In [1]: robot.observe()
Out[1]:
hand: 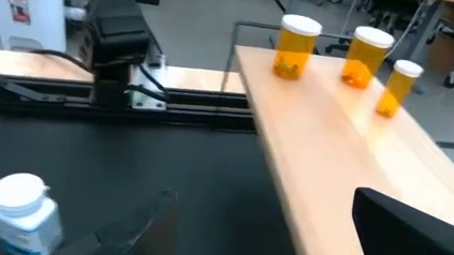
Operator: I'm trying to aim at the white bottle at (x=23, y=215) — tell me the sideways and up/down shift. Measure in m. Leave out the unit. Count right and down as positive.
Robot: [-0.194, +0.112]
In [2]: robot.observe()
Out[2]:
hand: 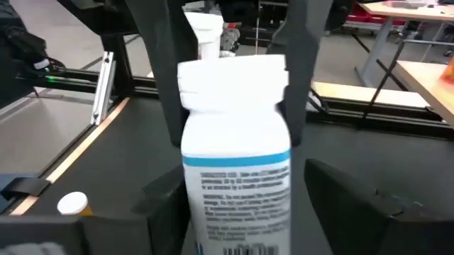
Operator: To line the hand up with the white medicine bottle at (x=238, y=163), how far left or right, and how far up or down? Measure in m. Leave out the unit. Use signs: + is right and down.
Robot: [-0.007, -0.020]
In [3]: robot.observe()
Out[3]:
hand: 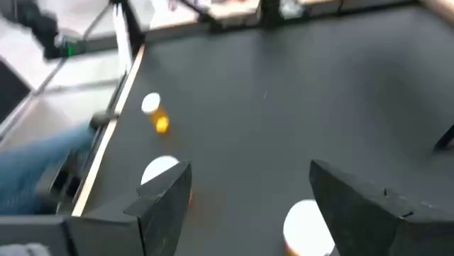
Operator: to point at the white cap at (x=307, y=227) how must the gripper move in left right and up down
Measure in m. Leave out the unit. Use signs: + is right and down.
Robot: [+0.063, +0.103]
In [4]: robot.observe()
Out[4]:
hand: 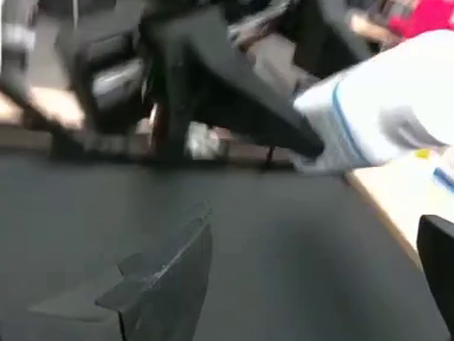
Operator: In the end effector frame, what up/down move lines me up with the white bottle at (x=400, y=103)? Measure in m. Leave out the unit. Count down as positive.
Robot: -0.027
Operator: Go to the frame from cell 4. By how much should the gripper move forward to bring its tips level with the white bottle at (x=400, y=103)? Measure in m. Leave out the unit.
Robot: 0.043
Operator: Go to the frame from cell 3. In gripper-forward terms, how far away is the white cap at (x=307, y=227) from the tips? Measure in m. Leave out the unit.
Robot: 0.070
